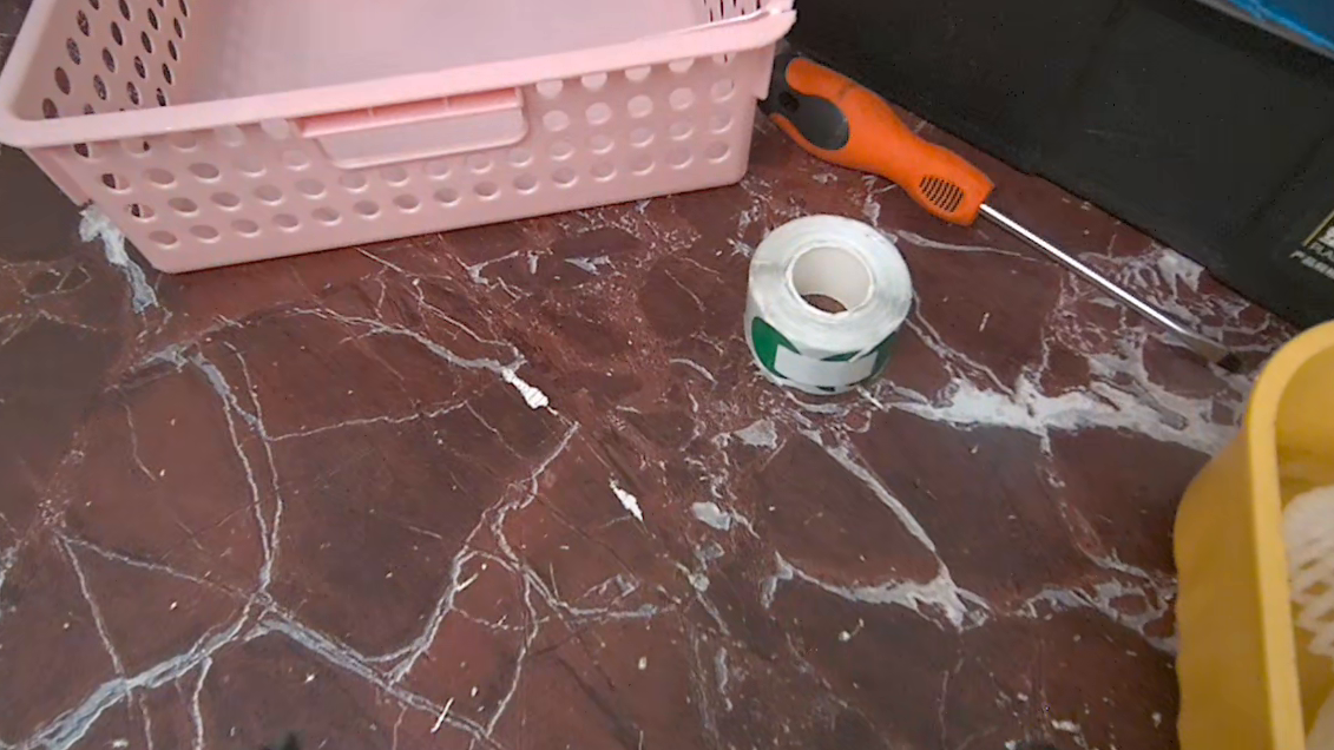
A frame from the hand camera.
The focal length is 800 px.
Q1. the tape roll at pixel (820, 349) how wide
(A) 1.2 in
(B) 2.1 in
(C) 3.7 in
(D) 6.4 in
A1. B

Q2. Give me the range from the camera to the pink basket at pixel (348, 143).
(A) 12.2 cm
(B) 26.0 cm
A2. B

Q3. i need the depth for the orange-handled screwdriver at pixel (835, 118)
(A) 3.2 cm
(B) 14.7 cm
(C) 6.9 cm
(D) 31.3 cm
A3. D

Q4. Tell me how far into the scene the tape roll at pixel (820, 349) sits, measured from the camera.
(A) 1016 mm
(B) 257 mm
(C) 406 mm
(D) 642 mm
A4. B

